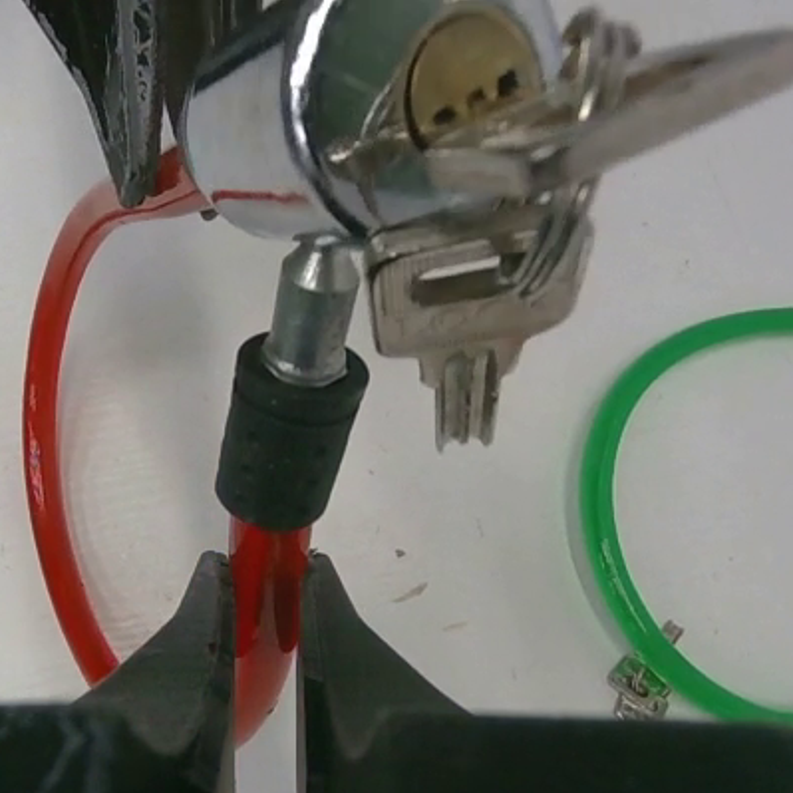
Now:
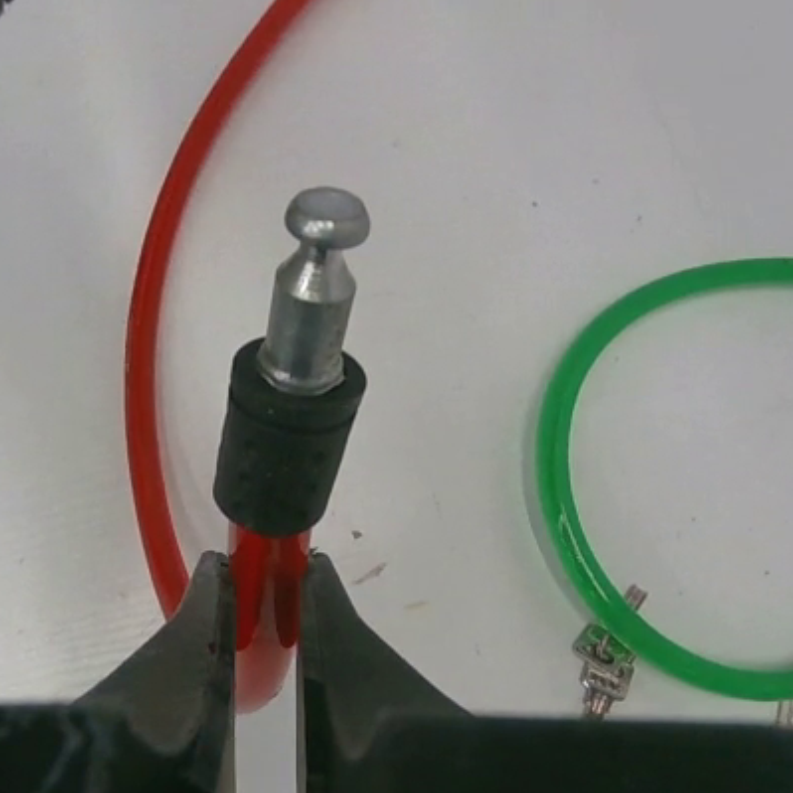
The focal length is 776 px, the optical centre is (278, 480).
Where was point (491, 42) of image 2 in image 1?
hidden
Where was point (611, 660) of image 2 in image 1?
[646, 693]
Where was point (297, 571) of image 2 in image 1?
on the gripper
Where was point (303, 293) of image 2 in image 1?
moved
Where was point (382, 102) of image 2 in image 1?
hidden
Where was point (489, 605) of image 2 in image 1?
[528, 631]
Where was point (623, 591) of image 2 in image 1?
[660, 625]
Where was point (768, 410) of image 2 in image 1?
out of view
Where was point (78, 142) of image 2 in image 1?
hidden
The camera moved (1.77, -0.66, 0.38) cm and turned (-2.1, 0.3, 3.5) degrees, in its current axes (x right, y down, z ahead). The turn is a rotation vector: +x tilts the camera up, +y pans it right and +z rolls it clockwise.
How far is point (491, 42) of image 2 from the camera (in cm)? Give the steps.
Match in image 1: hidden, so can't triangulate
Depth ~ 37.9 cm
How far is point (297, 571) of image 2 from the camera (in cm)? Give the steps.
Match in image 1: it moves with the camera, so can't triangulate
Depth ~ 12.5 cm
